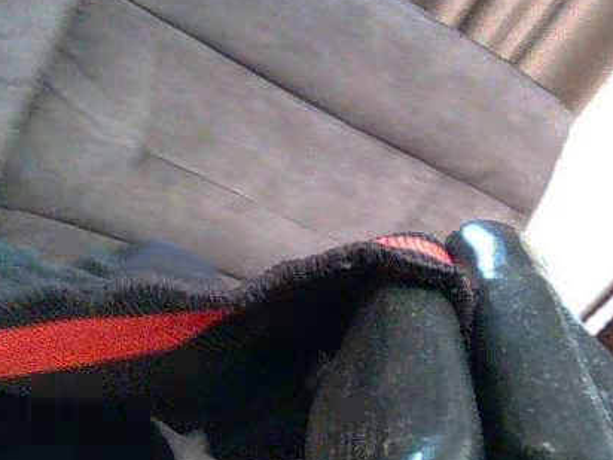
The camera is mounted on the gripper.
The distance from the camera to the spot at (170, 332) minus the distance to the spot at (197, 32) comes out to -78.3 cm.
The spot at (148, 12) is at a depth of 84.5 cm.
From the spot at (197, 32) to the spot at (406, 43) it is 32.2 cm.
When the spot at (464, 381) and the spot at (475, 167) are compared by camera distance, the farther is the spot at (475, 167).
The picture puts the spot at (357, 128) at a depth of 96.6 cm.
